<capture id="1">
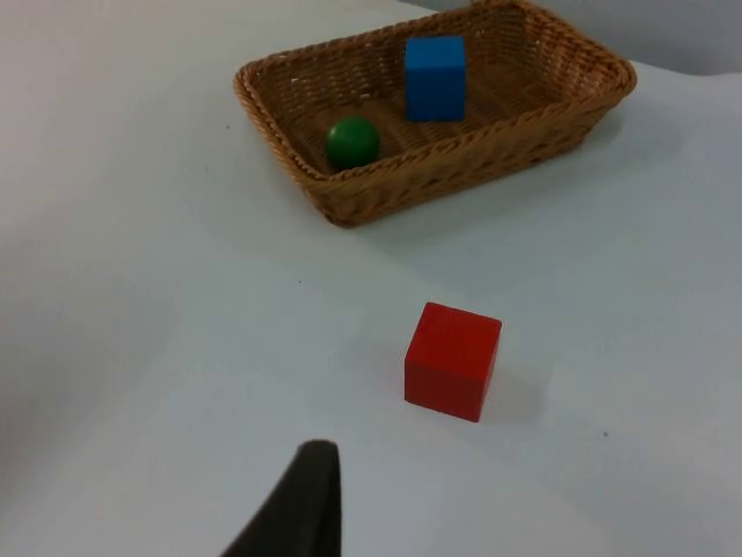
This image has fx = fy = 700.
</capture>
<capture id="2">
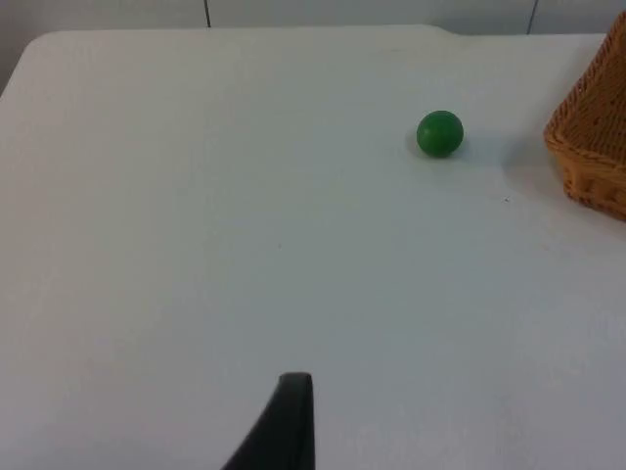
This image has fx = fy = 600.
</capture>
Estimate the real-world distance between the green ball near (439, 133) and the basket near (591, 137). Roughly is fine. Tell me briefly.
Estimated: 0.15 meters.
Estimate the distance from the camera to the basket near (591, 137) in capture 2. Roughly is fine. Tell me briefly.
Its depth is about 0.58 meters.
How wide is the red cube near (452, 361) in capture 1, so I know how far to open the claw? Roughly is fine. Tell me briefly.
About 0.05 meters.
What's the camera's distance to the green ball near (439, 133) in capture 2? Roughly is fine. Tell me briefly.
0.57 meters or so.
